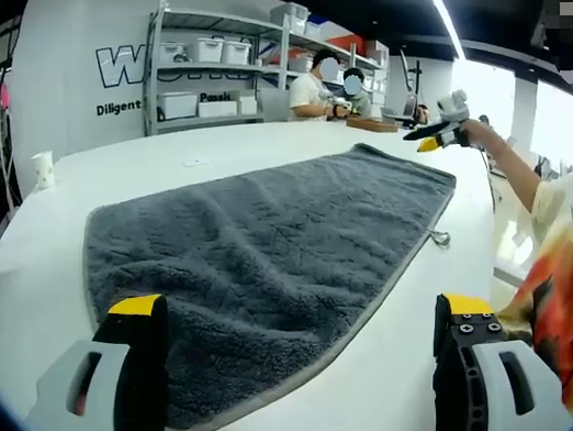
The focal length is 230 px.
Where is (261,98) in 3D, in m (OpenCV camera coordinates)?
(-0.216, -0.964, 1.756)

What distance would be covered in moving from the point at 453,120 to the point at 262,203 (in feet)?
1.512

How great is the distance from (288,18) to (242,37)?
705 millimetres

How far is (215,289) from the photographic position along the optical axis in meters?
0.175

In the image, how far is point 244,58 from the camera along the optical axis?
79.45 inches

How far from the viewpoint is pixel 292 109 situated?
1.699 metres

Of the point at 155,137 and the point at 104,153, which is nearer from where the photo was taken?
the point at 104,153

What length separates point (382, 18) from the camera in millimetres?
2935

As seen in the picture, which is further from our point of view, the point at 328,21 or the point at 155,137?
the point at 328,21

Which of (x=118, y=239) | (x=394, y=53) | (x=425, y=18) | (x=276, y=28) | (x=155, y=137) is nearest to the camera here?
(x=118, y=239)

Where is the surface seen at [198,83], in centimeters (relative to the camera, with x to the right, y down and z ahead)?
(-109.5, -156.5, 233.8)

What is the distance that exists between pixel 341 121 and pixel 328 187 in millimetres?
1542

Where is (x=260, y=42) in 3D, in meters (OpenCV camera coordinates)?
(-0.396, -2.379, 2.570)

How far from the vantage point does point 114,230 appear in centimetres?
23.5

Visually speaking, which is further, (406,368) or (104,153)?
(104,153)

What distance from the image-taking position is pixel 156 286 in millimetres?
165

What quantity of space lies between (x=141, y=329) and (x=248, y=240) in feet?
0.565

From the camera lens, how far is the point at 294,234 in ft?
0.852

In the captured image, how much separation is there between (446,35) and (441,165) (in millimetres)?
5174

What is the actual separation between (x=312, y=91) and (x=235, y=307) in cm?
175.8

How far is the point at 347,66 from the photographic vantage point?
3.550 metres

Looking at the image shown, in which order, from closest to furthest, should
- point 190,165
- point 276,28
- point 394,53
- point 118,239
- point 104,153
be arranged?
point 118,239 → point 190,165 → point 104,153 → point 276,28 → point 394,53

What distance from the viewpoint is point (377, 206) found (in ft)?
1.105
